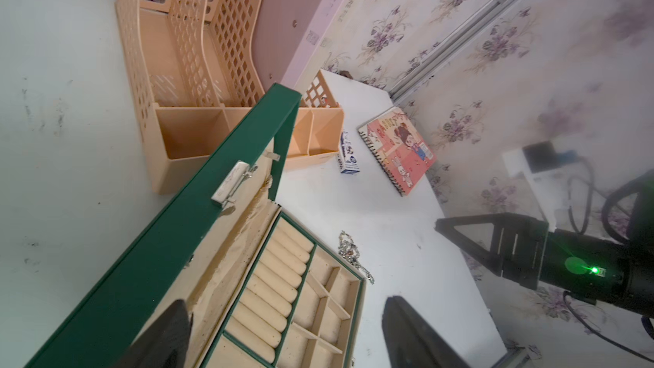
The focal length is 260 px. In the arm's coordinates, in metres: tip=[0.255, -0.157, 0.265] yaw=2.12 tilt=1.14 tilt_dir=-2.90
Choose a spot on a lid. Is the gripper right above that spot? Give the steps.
Lid: at (97, 332)
Going straight down, the gripper lands at: (157, 333)
Gap right in the picture ≈ -0.056 m
Gap up in the picture ≈ -0.006 m
Picture right, in the arm's axes = (cos(yaw), sin(yaw)) = (cos(2.12), sin(2.12)) = (-0.522, 0.853)
Picture up, in the arm's axes = (-sin(yaw), cos(yaw)) = (-0.853, -0.522)
Move = gap right × picture right + gap up × picture up = -0.056 × (-0.522, 0.853) + (-0.006) × (-0.853, -0.522) = (0.034, -0.045) m
New position = tip + move = (0.255, -0.157) + (0.034, -0.045) = (0.289, -0.202) m
Length of the move = √(0.034² + (-0.045)²) = 0.056 m
Lined up (within 0.02 m)? 0.056 ≥ 0.02, so no
